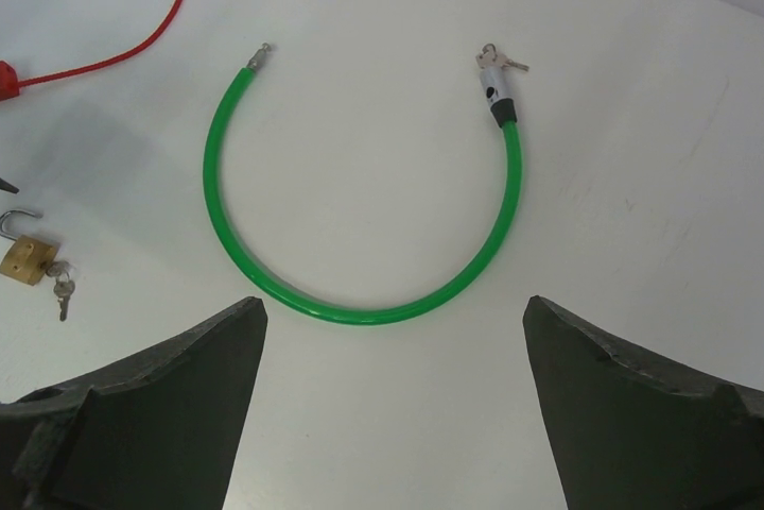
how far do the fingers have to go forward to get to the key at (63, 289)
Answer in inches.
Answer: about 5.5 inches
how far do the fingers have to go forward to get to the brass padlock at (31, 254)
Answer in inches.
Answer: about 6.4 inches
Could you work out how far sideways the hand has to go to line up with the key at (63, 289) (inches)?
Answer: left 11.2 inches
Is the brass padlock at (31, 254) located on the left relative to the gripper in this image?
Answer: yes
